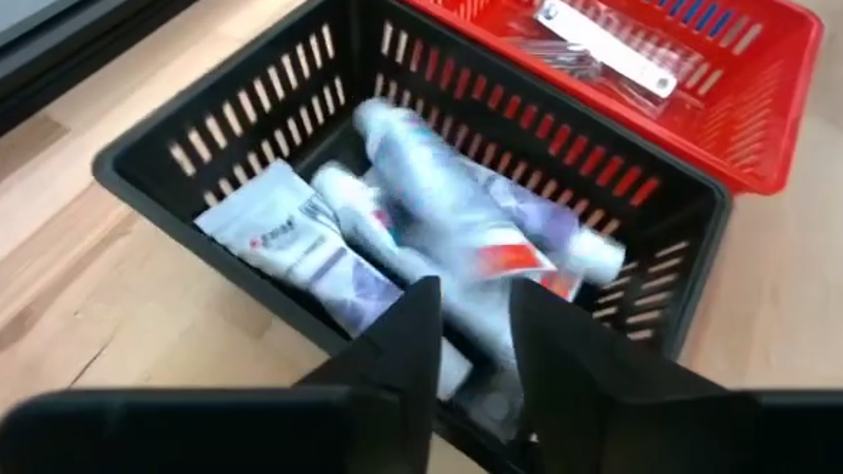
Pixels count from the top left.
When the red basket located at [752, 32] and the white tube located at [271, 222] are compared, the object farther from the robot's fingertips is the red basket.
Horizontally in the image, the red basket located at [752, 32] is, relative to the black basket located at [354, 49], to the right.
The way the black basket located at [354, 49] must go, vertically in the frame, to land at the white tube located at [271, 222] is down.
